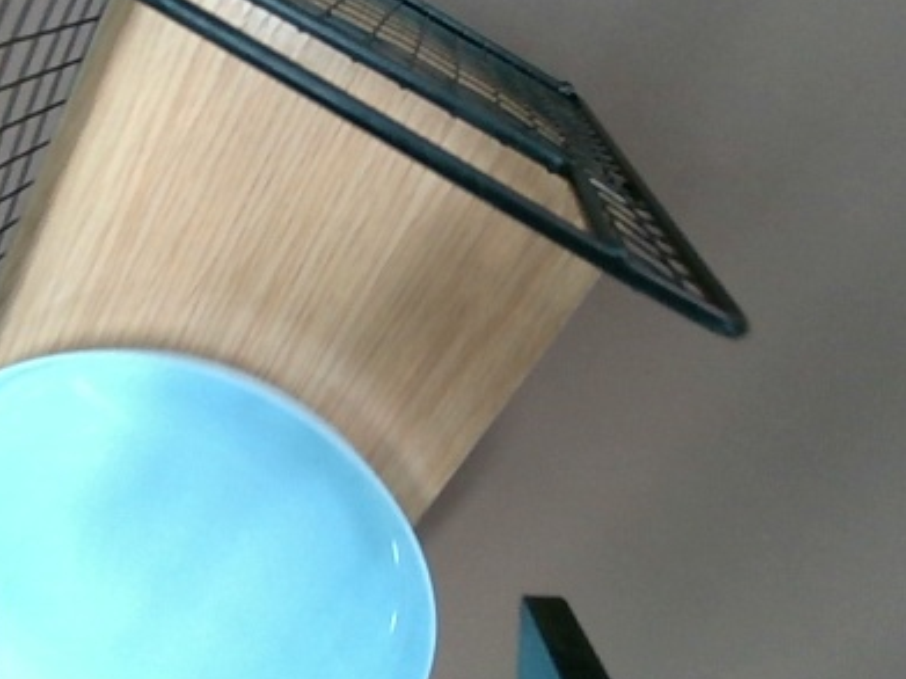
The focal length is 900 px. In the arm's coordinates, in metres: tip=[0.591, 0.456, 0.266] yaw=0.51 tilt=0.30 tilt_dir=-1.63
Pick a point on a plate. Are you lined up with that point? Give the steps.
Plate: pixel (158, 575)
Where the gripper would land: (346, 349)
Gap right in the picture ~ -0.063 m
Gap up in the picture ~ -0.085 m
Picture right, in the arm's axes = (cos(yaw), sin(yaw)) = (cos(0.51), sin(0.51)) = (0.873, 0.488)
Picture up, in the arm's axes = (-sin(yaw), cos(yaw)) = (-0.488, 0.873)
Move = gap right * picture right + gap up * picture up = -0.063 * (0.873, 0.488) + (-0.085) * (-0.488, 0.873) = (-0.014, -0.105) m
Goal = tip + move = (0.591, 0.456) + (-0.014, -0.105) = (0.577, 0.351) m
Distance to move = sqrt((-0.014)**2 + (-0.105)**2) = 0.106 m
Lined up (within 0.02 m)? 0.106 >= 0.02, so no
